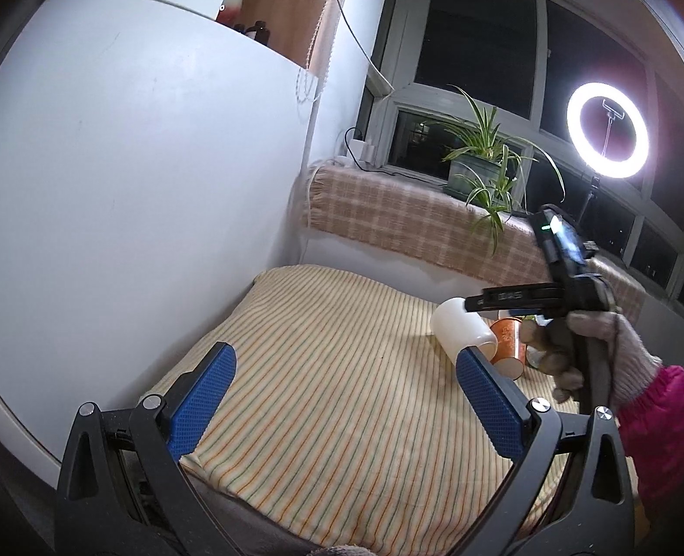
Question: Where in the image can you see a plant?
Answer: [482, 169]

Question: Looking at this photo, is the spot at pixel [269, 125] farther from the camera than the spot at pixel [321, 231]? (yes/no)
Answer: No

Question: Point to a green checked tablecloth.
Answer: Green checked tablecloth not visible

Question: Which is the more distant of the spot at pixel [291, 177] and the spot at pixel [154, 409]?
Answer: The spot at pixel [291, 177]

Question: does the camera sit more than 20 in from the white wall near [146, 191]
(yes/no)
Answer: No

